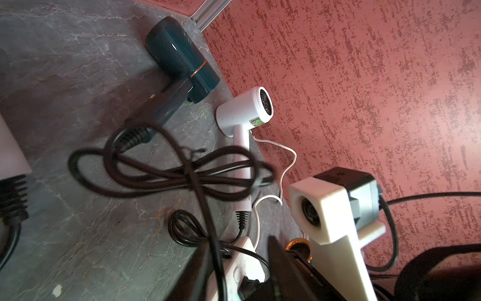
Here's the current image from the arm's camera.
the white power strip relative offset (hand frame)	0.007 m to the right / 0.183 m down / 0.096 m forward.
